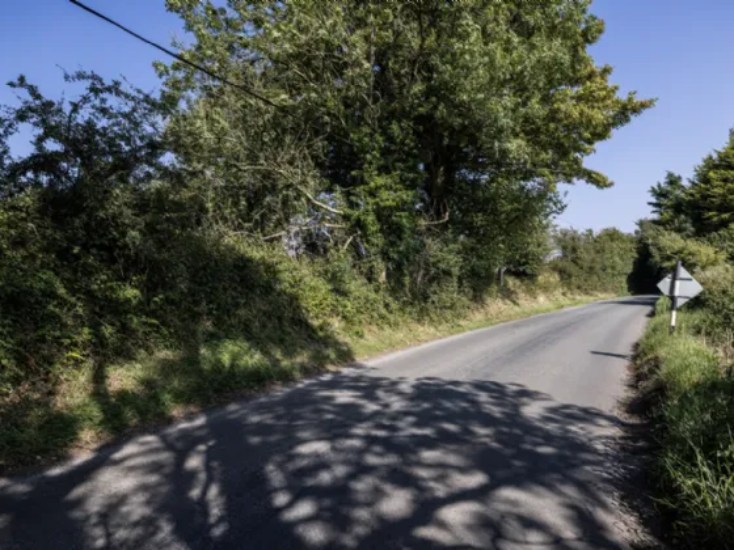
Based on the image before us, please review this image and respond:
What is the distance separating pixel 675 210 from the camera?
107ft

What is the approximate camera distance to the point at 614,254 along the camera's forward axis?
45.5m

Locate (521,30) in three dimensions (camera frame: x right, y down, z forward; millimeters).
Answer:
(5111, -8117, 14414)

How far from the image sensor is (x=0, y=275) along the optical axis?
5101mm

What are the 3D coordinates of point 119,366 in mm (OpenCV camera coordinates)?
(-3405, 1254, 6035)

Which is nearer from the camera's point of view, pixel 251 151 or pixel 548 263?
pixel 251 151

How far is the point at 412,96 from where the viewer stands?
43.8 feet

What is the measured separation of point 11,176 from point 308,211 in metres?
7.96

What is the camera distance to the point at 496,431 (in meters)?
5.24

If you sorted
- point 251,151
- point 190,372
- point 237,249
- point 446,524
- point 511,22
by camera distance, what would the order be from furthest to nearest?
point 511,22, point 251,151, point 237,249, point 190,372, point 446,524

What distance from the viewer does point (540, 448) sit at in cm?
478

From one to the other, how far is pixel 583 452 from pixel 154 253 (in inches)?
267

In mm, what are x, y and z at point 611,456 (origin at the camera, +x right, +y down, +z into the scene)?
(2682, 1991, 4758)

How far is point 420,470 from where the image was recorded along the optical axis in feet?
13.5

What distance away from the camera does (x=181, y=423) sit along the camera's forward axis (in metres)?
5.25

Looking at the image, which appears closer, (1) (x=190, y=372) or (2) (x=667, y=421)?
(2) (x=667, y=421)

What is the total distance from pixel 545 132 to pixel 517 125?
8.78 feet

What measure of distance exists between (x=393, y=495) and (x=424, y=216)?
43.0 feet

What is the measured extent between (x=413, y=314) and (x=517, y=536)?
11.4m

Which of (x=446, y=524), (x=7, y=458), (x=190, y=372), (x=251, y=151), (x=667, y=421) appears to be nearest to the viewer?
(x=446, y=524)

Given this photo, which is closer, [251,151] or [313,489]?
[313,489]

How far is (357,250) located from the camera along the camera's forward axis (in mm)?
14277

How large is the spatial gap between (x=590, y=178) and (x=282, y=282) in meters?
14.2
